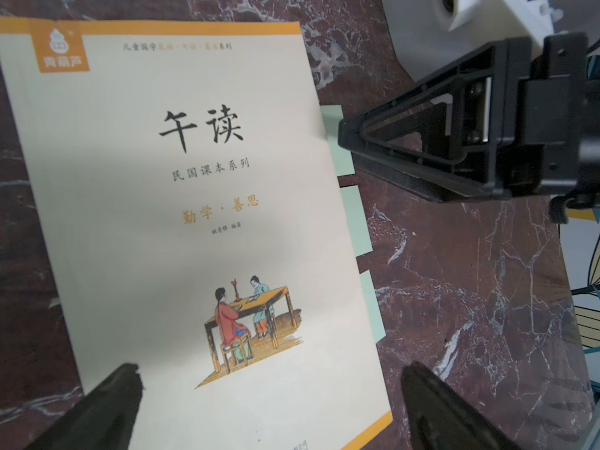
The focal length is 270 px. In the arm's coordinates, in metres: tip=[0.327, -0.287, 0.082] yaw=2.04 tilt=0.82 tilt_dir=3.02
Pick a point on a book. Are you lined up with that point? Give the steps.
Book: at (170, 121)
Spot straight below the gripper: (210, 336)
Error right in the picture ~ -0.028 m
Error up in the picture ~ 0.112 m
Picture right, in the arm's axes = (cos(yaw), sin(yaw)) = (cos(2.04), sin(2.04)) = (-0.452, 0.892)
Picture up, in the arm's axes = (-sin(yaw), cos(yaw)) = (-0.892, -0.452)
Move = error right * picture right + error up * picture up = -0.028 * (-0.452, 0.892) + 0.112 * (-0.892, -0.452) = (-0.087, -0.076) m
Target = tip + move = (0.327, -0.287) + (-0.087, -0.076) = (0.240, -0.363) m
Length of the move = sqrt((-0.087)**2 + (-0.076)**2) = 0.116 m
Lined up (within 0.02 m)? 0.116 >= 0.02, so no
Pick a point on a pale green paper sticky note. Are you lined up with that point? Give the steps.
Pale green paper sticky note: at (332, 111)
Spot straight below the gripper: (210, 336)
Error right in the picture ~ 0.094 m
Error up in the picture ~ 0.153 m
Picture right, in the arm's axes = (cos(yaw), sin(yaw)) = (cos(2.04), sin(2.04)) = (-0.452, 0.892)
Picture up, in the arm's axes = (-sin(yaw), cos(yaw)) = (-0.892, -0.452)
Move = error right * picture right + error up * picture up = 0.094 * (-0.452, 0.892) + 0.153 * (-0.892, -0.452) = (-0.179, 0.015) m
Target = tip + move = (0.327, -0.287) + (-0.179, 0.015) = (0.148, -0.272) m
Length of the move = sqrt((-0.179)**2 + 0.015**2) = 0.180 m
Lined up (within 0.02 m)? 0.180 >= 0.02, so no
